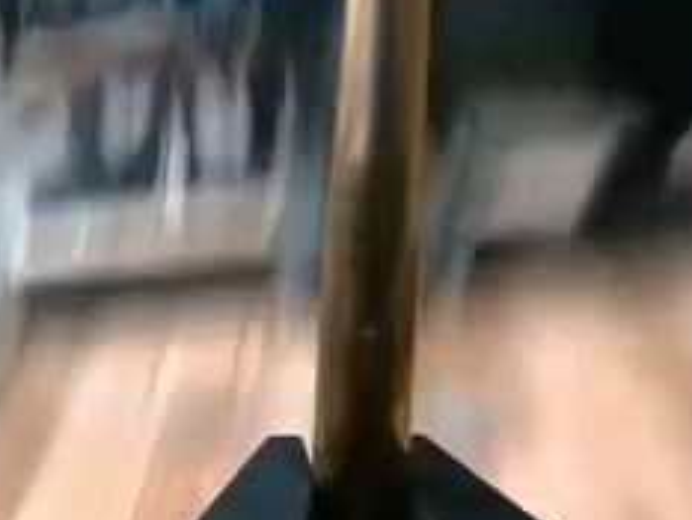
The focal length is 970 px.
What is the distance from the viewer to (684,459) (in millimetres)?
442

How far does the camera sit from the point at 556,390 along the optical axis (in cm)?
50.8

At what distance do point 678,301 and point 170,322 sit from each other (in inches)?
12.50

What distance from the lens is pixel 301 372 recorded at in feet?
1.812

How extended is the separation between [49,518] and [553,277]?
1.160 ft

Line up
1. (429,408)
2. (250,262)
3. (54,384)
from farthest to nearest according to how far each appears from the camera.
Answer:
(250,262) → (54,384) → (429,408)

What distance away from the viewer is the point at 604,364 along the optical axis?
1.734ft

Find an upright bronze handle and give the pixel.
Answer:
(369, 129)

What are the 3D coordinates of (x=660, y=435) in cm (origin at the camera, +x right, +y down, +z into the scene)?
(14.7, 8.3, 46.1)

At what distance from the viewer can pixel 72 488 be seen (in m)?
0.468

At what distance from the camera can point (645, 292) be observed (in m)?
0.604

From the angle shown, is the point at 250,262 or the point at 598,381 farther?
the point at 250,262

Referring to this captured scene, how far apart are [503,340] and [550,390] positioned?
0.063m

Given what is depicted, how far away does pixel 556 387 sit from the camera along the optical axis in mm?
511

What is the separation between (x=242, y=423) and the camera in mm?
510

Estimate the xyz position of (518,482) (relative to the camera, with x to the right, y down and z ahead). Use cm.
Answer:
(7.8, 10.2, 44.0)

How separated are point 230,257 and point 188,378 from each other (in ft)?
0.455
